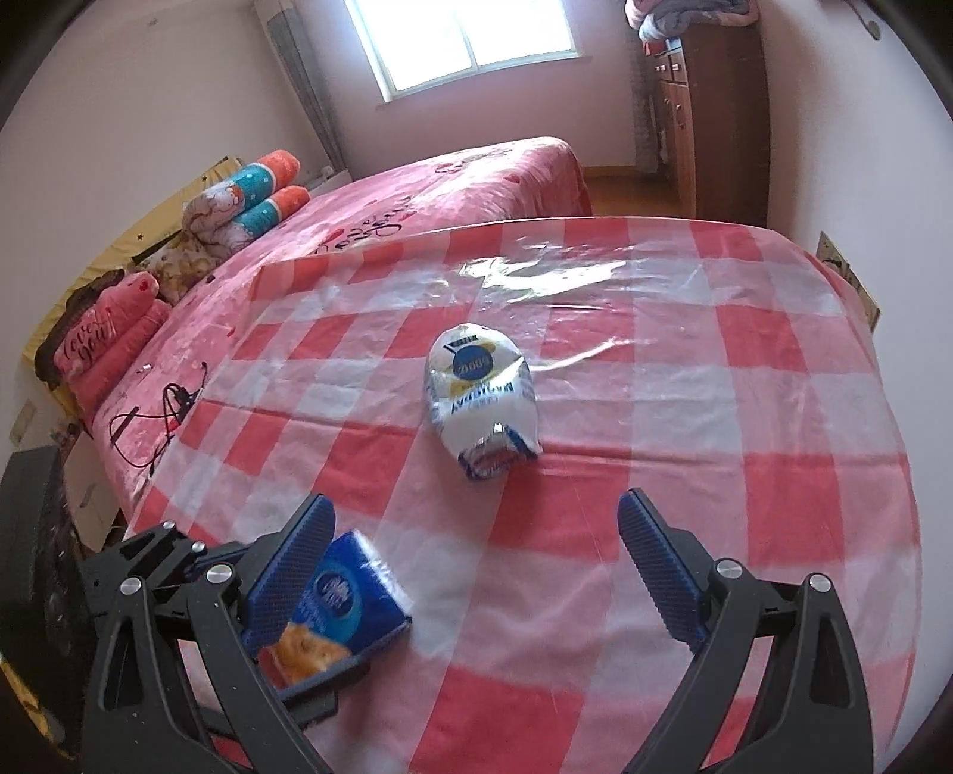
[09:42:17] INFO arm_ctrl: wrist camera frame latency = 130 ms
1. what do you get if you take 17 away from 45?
28
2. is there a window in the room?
yes, at the back
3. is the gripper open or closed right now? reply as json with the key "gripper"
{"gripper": "open"}
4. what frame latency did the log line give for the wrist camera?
the log gives a frame latency of 130 ms.
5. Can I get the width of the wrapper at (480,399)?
5.5 cm
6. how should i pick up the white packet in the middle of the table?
gently, without squashing it
